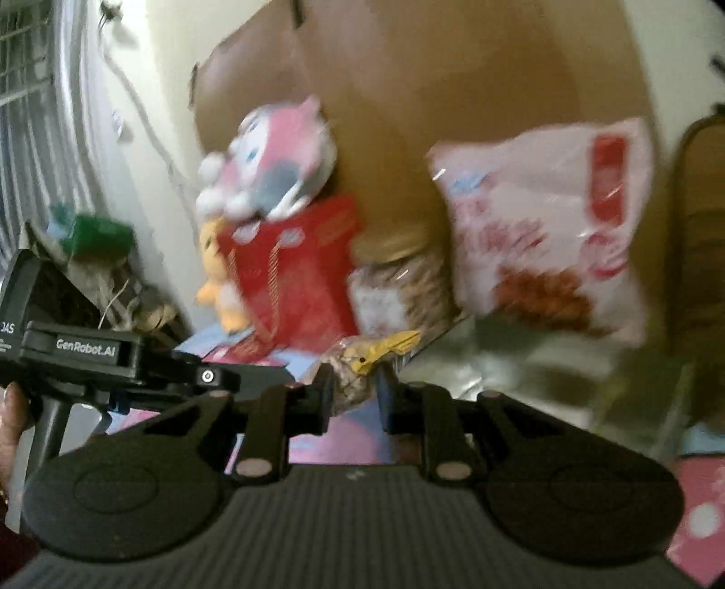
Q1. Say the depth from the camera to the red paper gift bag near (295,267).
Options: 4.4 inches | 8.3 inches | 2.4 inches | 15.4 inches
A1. 15.4 inches

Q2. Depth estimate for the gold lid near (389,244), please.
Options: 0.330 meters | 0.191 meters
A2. 0.330 meters

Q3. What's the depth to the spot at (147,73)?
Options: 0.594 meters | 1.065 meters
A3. 0.594 meters

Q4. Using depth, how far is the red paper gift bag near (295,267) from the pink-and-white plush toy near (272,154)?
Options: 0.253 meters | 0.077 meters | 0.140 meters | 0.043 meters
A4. 0.140 meters

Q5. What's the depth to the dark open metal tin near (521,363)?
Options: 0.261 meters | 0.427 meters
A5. 0.261 meters

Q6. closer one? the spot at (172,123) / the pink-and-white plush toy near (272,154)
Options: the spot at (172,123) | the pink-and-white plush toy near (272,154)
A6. the pink-and-white plush toy near (272,154)

